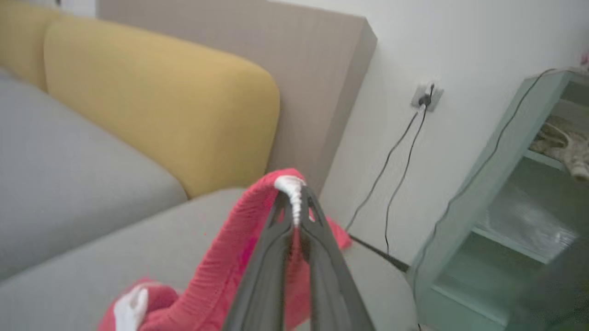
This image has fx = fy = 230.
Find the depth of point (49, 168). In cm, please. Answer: 43.4
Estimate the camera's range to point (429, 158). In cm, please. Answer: 87.4
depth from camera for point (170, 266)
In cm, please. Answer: 31.0
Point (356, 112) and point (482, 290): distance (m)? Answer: 0.843
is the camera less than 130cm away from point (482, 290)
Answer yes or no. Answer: yes
